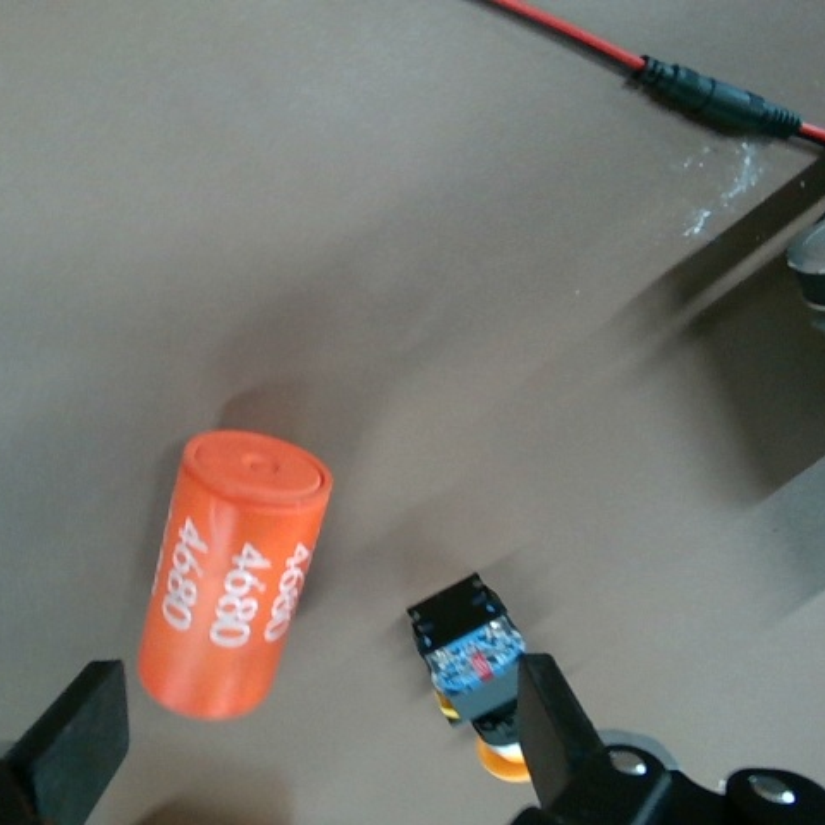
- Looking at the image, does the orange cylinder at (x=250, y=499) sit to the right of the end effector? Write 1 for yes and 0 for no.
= 0
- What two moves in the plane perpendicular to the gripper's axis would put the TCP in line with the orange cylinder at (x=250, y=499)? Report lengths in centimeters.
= left 2.3, up 3.8
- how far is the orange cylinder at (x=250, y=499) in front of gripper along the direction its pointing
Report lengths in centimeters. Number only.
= 2.6
